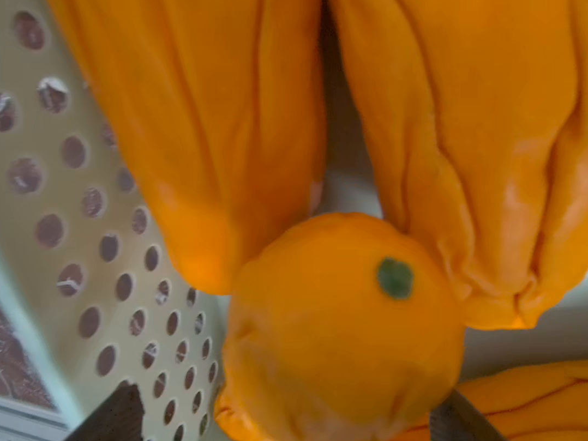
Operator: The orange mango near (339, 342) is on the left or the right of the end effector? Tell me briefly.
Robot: For alignment with the orange mango near (339, 342), the direction of travel is right.
